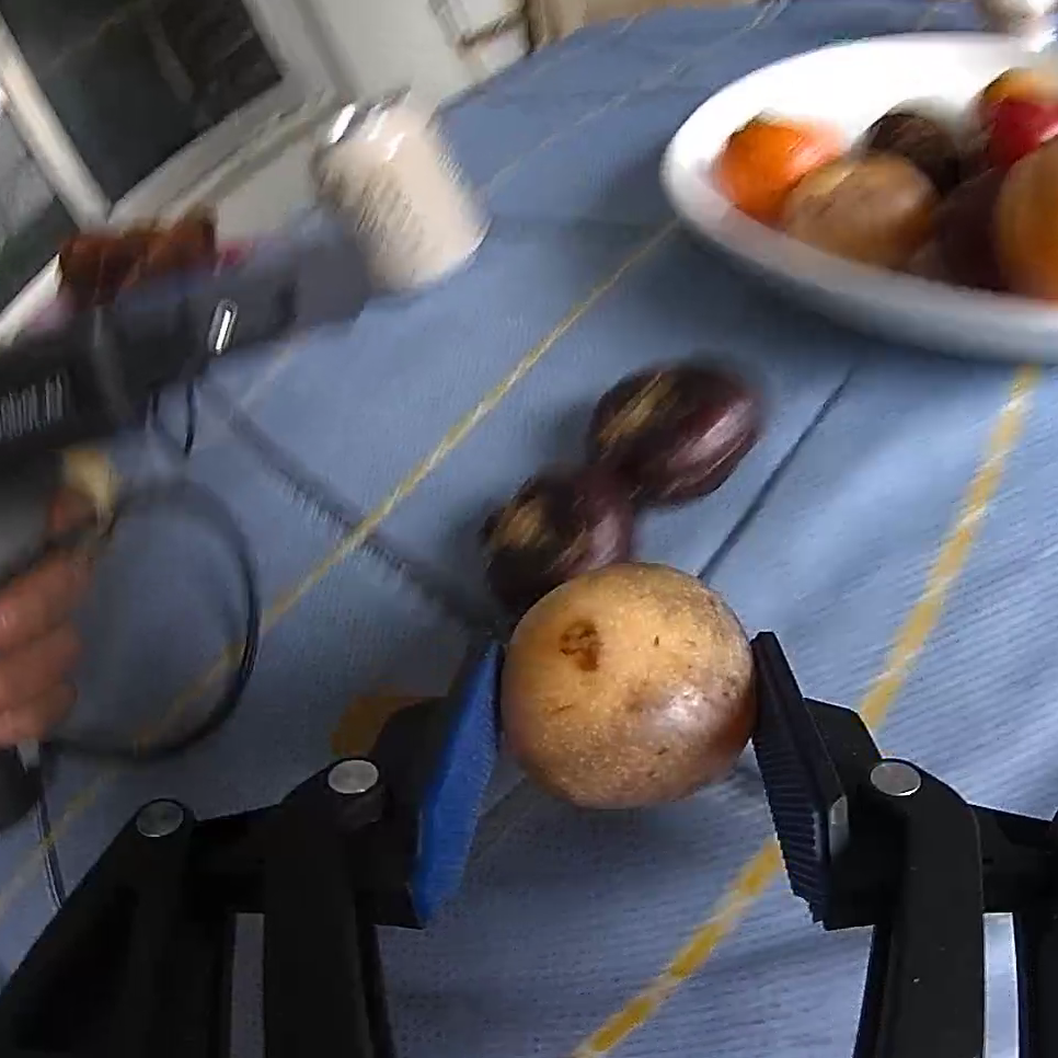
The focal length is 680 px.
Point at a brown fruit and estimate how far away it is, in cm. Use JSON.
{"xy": [625, 674], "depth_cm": 10.2}
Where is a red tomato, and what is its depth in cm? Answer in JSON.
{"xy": [1021, 125], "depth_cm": 15.8}
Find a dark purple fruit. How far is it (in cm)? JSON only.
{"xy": [675, 427], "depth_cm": 16.9}
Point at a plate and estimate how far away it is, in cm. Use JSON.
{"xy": [906, 308], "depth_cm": 15.5}
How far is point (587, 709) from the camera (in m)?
0.10
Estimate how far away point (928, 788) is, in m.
0.07
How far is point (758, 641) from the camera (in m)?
0.12
